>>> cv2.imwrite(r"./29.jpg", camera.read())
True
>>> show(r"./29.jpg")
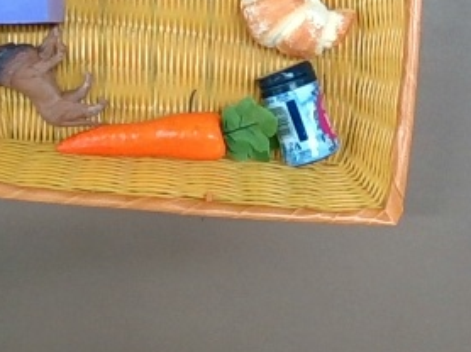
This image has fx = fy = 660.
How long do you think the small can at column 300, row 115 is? About 0.079 m, I think.
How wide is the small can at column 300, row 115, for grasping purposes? Roughly 0.040 m.
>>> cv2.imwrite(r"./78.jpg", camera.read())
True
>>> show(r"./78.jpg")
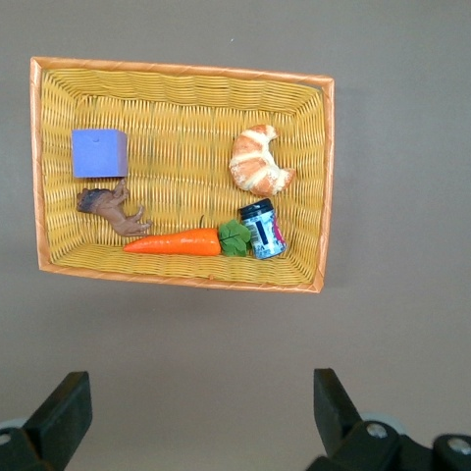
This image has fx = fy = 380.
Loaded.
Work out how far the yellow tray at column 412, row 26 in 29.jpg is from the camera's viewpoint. Roughly 0.497 m from the viewpoint.
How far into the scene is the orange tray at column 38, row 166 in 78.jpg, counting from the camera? 0.499 m.
